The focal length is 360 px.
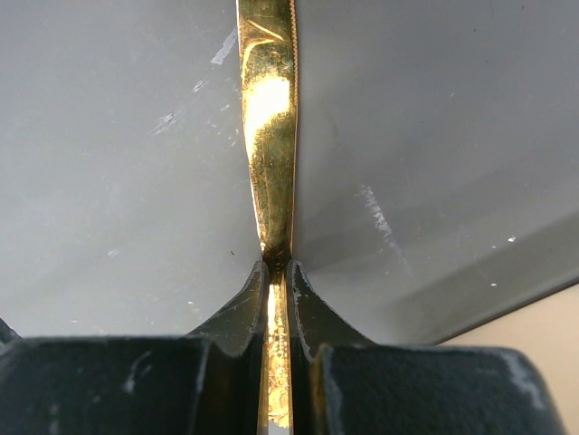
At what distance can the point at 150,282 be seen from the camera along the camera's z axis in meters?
0.159

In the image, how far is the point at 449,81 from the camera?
119 mm

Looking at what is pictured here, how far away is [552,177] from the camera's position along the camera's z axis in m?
0.129

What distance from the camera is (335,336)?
3.04 inches

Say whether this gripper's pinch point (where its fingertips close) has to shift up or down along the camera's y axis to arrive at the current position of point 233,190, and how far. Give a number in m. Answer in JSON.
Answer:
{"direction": "up", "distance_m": 0.032}

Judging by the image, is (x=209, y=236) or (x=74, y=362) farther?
(x=209, y=236)

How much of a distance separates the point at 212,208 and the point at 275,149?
0.118 ft

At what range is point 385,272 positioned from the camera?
149mm

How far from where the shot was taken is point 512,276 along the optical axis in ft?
0.479

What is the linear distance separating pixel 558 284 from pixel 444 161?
0.075 metres

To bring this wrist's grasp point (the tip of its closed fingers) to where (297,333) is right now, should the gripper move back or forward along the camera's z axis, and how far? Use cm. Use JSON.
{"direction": "back", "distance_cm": 7.0}

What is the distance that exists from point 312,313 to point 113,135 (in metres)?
0.101

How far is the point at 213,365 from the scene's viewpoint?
0.114 ft

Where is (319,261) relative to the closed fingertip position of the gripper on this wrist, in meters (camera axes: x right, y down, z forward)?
(0.016, -0.003, 0.000)

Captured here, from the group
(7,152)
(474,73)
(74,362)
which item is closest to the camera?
(74,362)

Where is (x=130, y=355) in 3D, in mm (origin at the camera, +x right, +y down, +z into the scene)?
(-15, 13, 33)

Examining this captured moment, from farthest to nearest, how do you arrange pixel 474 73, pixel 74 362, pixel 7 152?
1. pixel 7 152
2. pixel 474 73
3. pixel 74 362

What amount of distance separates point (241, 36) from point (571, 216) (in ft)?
0.454

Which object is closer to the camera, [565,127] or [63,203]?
[565,127]

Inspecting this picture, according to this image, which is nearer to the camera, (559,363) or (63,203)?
(559,363)

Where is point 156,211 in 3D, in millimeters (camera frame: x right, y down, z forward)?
(-55, -4, 145)

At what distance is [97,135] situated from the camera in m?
0.134

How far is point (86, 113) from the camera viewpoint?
0.429 ft

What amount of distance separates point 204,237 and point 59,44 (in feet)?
0.282

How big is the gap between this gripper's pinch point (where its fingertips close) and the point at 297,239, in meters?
0.014

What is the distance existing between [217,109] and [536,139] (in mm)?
114

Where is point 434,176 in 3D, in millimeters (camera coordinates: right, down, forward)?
(54, -16, 132)
